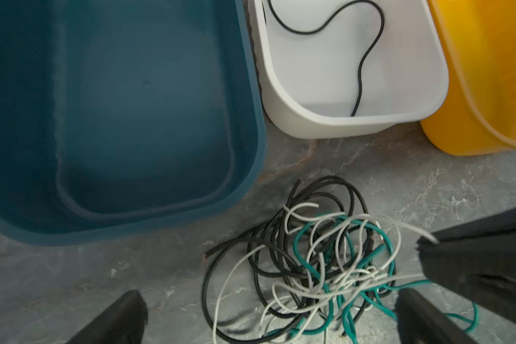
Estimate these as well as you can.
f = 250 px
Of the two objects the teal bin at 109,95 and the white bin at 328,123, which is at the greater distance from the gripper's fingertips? teal bin
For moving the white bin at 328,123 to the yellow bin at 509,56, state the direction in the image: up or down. up
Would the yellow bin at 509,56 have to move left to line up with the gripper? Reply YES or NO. YES
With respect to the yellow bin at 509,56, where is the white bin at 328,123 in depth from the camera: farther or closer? closer
